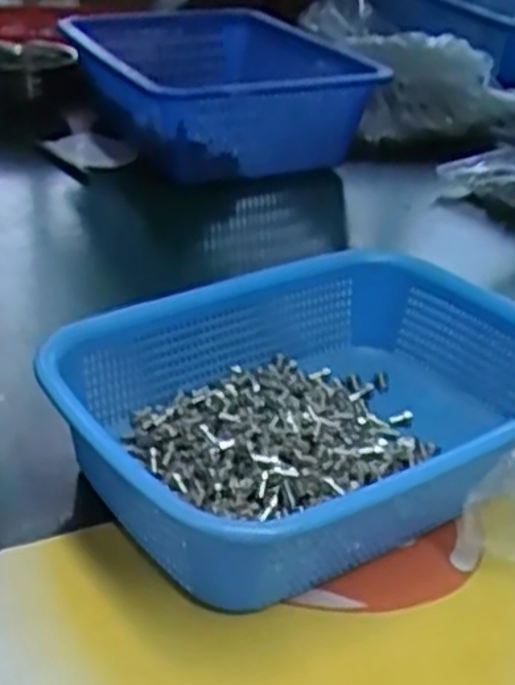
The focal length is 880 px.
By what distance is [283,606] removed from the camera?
0.419 metres

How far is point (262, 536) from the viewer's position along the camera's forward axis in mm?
366

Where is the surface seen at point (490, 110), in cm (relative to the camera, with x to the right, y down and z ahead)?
(28.0, -27.9, 109.5)

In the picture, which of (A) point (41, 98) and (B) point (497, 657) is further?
(A) point (41, 98)

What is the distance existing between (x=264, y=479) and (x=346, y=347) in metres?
0.179

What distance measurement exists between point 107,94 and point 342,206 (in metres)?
0.304

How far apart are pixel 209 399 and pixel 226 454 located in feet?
0.207

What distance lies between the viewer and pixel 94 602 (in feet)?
1.364

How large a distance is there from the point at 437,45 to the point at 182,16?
0.995 ft

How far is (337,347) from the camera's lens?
2.004 ft

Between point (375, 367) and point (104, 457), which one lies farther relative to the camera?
point (375, 367)

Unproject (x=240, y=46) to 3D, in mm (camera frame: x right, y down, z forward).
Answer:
(-21, -357, 1092)

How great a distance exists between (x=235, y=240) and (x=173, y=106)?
16.0cm

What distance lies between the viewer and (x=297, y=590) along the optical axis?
41.8cm

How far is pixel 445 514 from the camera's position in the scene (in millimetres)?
456

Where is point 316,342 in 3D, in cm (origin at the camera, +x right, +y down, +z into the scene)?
(4.0, 0.0, 60.4)

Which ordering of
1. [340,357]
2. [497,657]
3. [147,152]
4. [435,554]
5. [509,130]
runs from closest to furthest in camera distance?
[497,657], [435,554], [340,357], [147,152], [509,130]

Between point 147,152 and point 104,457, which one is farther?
point 147,152

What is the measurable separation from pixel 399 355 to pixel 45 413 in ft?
0.780

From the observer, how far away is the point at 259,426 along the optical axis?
19.76 inches

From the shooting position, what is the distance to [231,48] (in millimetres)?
1089

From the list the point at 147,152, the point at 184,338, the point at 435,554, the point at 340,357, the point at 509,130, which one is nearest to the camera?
the point at 435,554

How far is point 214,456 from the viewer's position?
48.5 centimetres
